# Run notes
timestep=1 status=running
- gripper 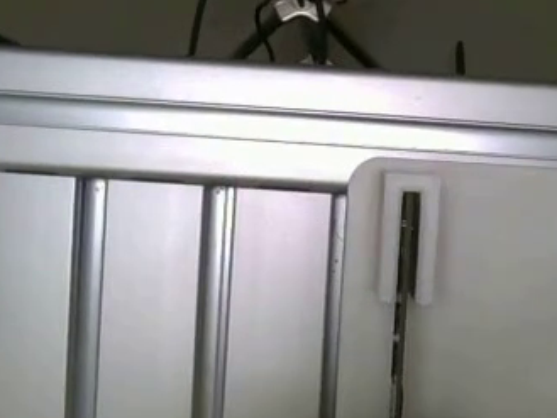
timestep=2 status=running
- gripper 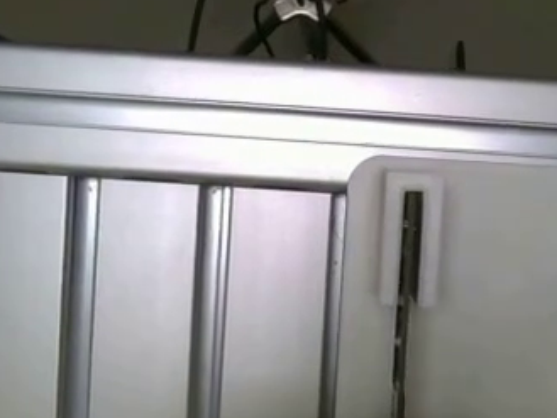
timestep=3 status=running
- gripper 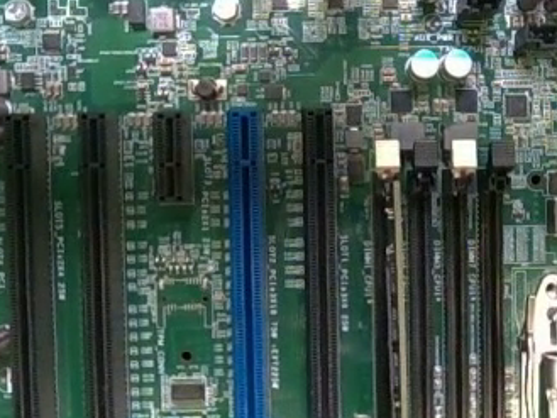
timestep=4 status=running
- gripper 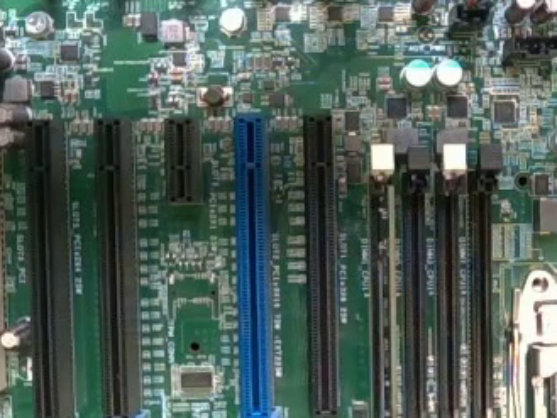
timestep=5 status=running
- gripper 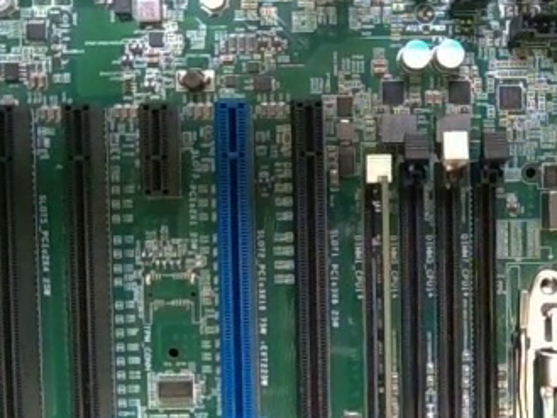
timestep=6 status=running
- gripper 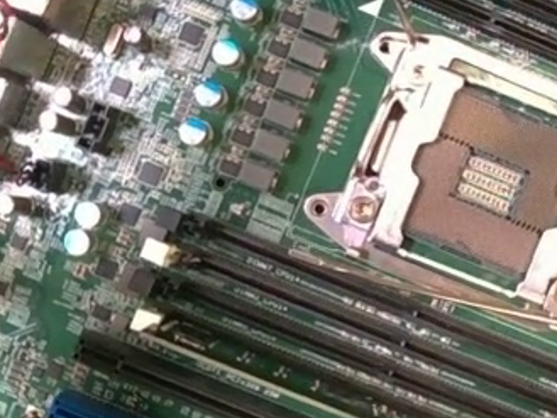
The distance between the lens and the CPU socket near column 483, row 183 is 20.9 cm.
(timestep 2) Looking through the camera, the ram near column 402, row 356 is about 18.7 cm away.
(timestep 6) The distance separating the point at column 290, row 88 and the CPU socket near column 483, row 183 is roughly 6.9 cm.
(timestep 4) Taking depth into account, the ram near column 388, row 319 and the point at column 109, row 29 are 12.4 cm apart.
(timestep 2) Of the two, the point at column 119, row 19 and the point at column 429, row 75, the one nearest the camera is the point at column 429, row 75.
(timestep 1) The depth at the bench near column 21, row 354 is 21.4 cm.
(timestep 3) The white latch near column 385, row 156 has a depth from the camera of 17.3 cm.
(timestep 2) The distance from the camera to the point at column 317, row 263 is 19.9 cm.
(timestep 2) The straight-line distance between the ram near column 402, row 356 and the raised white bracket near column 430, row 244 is 3.6 cm.
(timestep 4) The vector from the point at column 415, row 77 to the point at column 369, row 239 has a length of 5.1 cm.
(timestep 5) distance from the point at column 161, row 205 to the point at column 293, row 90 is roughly 5.0 cm
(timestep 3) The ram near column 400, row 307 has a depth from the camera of 18.5 cm.
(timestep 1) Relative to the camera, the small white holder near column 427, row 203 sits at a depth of 17.4 cm.
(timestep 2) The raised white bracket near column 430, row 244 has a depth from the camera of 17.4 cm.
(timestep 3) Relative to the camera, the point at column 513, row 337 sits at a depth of 18.8 cm.
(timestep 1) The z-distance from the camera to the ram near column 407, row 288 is 17.8 cm.
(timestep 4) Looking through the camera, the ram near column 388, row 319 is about 20.4 cm away.
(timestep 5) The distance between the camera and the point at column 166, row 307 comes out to 19.4 cm.
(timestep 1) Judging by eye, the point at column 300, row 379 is 20.6 cm from the camera.
